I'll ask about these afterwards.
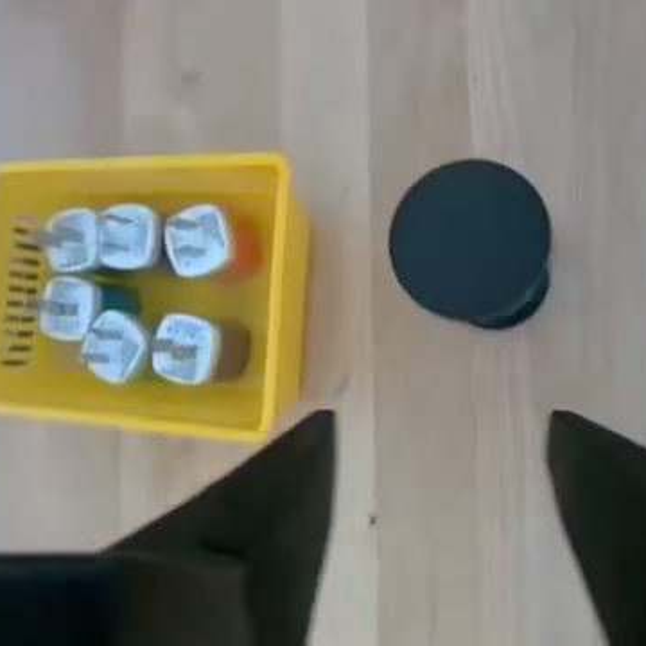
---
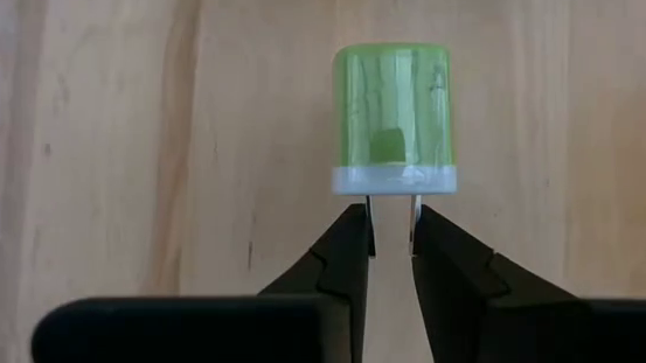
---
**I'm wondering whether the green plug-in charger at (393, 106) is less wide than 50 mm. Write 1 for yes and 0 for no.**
1

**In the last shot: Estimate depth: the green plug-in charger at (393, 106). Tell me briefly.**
Approximately 73 mm.

